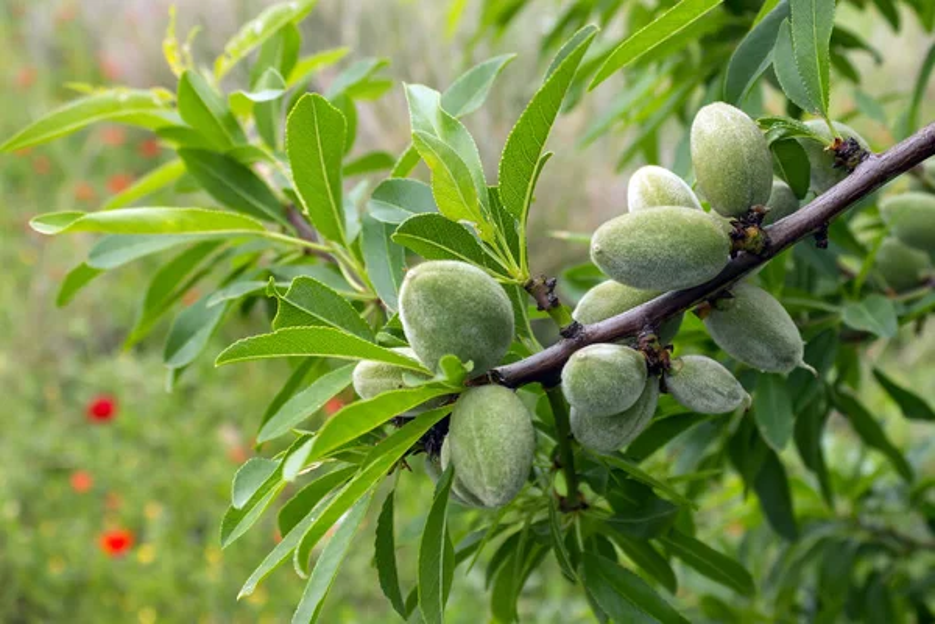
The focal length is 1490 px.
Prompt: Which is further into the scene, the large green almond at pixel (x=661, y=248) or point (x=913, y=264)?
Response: point (x=913, y=264)

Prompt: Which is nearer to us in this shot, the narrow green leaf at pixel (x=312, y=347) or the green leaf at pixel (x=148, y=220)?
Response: narrow green leaf

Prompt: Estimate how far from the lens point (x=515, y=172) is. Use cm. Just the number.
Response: 38.8

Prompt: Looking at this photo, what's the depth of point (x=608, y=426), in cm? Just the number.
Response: 37.9

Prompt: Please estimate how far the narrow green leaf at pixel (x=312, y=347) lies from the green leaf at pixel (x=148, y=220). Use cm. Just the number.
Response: 11.6

